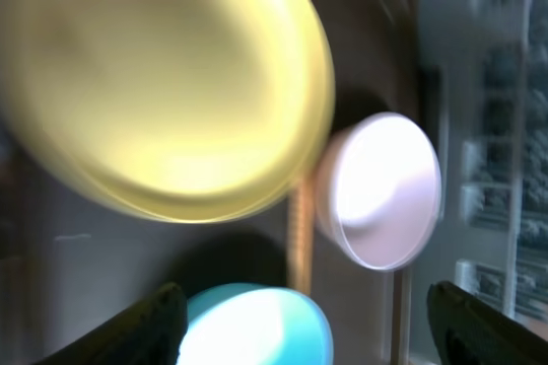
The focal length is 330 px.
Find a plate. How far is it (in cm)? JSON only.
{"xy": [160, 101], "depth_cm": 20.2}
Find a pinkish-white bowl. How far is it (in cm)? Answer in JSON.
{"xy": [378, 193], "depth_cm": 30.7}
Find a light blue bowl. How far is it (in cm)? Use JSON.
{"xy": [257, 324], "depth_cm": 25.2}
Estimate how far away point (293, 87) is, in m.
0.250
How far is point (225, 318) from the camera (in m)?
0.237
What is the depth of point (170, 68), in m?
0.204
